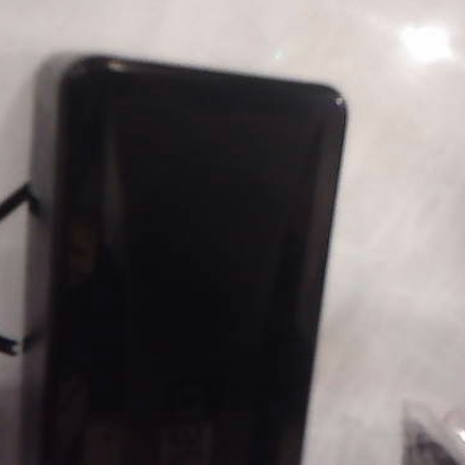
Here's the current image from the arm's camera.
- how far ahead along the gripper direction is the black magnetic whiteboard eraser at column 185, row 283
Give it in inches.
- 0.8 inches
